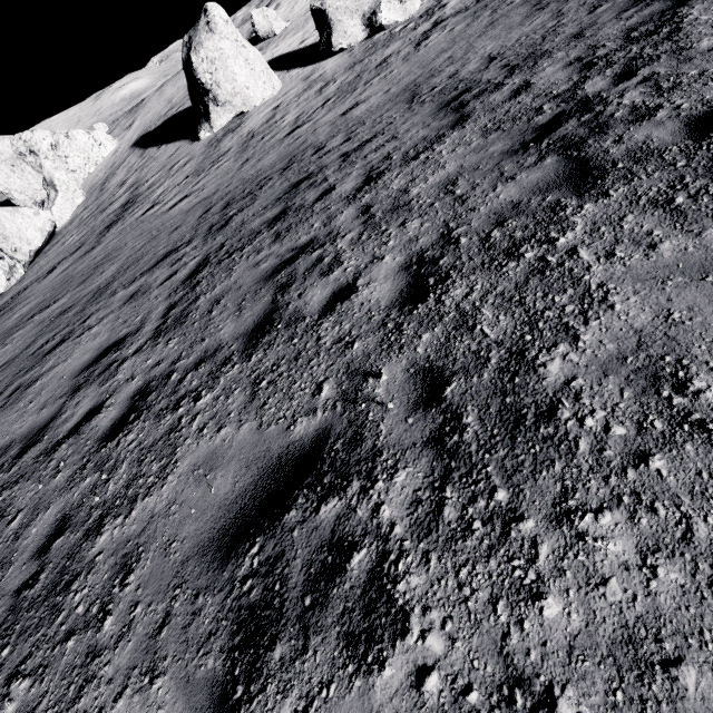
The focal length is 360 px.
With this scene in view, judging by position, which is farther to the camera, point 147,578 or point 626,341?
point 147,578

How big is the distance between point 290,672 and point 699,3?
33.9ft

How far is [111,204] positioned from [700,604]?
28964 millimetres

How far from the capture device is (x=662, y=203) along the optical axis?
305 centimetres

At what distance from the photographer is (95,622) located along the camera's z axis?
2713mm

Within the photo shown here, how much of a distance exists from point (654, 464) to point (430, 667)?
59.2 inches

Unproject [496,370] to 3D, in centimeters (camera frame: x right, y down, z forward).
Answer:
(103, 10, 264)

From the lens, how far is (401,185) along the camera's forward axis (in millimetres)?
5977

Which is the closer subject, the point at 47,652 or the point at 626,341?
the point at 626,341

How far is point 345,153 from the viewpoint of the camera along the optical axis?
9.05 meters

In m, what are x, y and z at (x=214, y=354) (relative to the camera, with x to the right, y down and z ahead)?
(-1.90, -0.02, 4.77)

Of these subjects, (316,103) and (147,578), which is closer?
(147,578)

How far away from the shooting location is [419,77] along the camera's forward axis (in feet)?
36.8

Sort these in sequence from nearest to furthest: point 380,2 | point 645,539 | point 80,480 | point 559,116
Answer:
1. point 645,539
2. point 80,480
3. point 559,116
4. point 380,2

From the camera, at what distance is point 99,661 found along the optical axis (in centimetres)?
248

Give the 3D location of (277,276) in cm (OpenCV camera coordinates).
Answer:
(-123, -125, 560)

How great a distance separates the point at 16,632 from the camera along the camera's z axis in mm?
3002

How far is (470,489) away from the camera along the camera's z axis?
215 centimetres

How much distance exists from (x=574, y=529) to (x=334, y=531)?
4.55ft

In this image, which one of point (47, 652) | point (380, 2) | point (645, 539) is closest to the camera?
point (645, 539)

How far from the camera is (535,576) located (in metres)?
1.74

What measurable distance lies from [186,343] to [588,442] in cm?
522

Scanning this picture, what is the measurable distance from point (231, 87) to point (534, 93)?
65.2 ft
